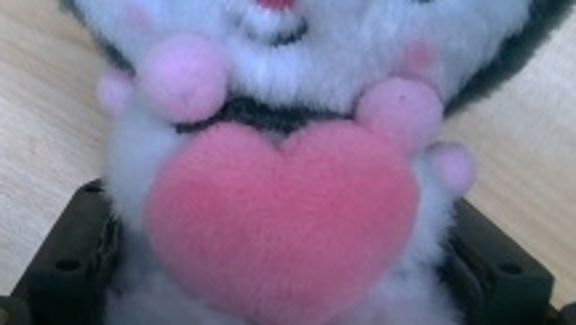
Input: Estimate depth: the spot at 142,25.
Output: 2.4 inches
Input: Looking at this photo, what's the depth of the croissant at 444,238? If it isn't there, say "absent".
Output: absent
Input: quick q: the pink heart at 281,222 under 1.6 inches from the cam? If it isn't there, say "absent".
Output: no
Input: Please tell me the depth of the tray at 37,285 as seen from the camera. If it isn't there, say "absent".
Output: absent
